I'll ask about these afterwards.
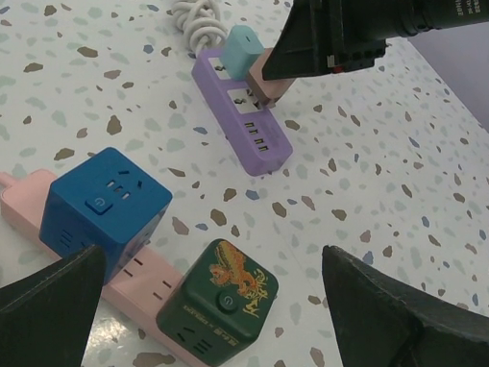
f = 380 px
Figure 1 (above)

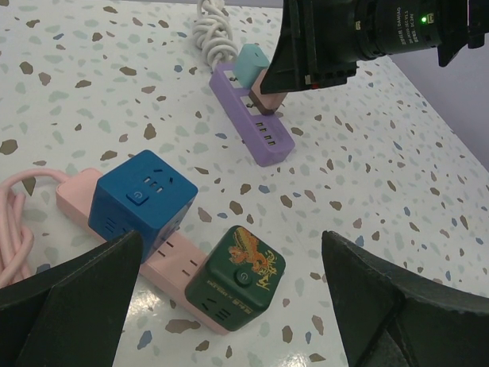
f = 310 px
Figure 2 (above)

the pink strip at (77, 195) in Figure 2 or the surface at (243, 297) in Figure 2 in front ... The surface at (243, 297) in Figure 2.
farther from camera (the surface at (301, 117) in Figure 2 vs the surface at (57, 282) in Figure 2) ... The surface at (301, 117) in Figure 2.
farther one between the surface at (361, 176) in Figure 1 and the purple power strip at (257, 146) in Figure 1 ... The surface at (361, 176) in Figure 1.
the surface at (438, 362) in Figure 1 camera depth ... 6.8 cm.
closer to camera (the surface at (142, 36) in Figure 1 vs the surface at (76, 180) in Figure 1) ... The surface at (76, 180) in Figure 1.
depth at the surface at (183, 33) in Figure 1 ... 45.3 cm.
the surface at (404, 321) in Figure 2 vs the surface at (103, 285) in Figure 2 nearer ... The surface at (404, 321) in Figure 2.
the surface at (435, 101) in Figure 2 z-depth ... 69.1 cm.
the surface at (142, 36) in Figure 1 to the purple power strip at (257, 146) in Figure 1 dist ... 20.6 cm.
